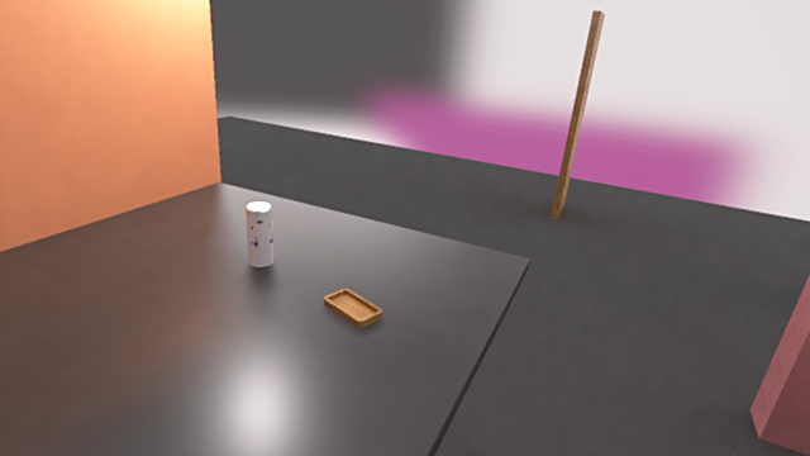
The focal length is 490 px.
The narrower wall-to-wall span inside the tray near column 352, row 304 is 0.049 m.
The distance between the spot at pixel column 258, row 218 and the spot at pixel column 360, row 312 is 0.293 m.
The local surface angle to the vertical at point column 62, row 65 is 0°.
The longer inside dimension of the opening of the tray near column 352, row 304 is 0.099 m.
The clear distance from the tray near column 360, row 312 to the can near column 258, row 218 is 0.191 m.
